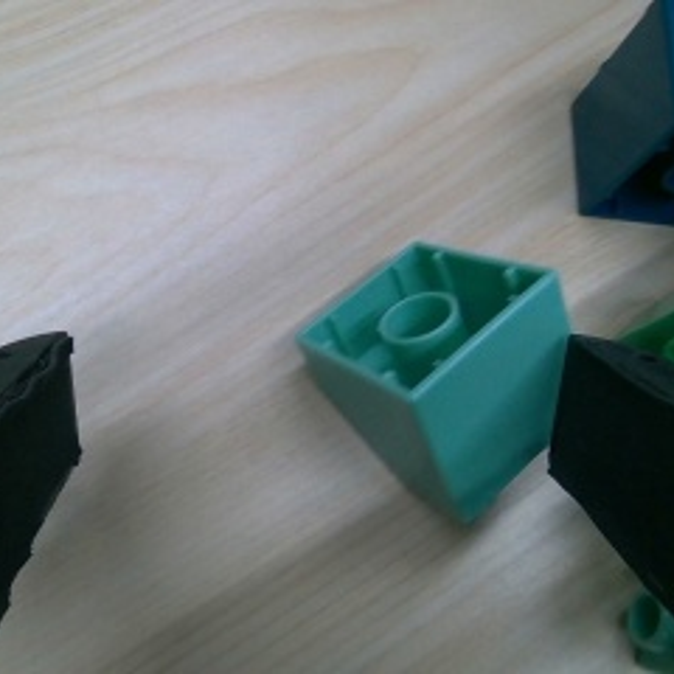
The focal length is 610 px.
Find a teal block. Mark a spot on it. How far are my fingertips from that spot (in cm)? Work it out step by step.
Where the fingertips would meet: at (312, 377), depth ≈ 11.4 cm
Teal block: at (433, 352), depth ≈ 8.6 cm
Forward = object depth − fingertip depth = 8.6 − 11.4 = -2.8 cm
Right of the fingertips ≈ 1.5 cm
Down from the fingertips ≈ -0.5 cm
Total distance = √(forward² + right² + down²) = √((-2.8)² + 1.5² + (-0.5)²) = 3.2 cm
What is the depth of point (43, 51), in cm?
13.8
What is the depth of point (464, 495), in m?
0.087
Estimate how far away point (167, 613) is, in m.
0.104
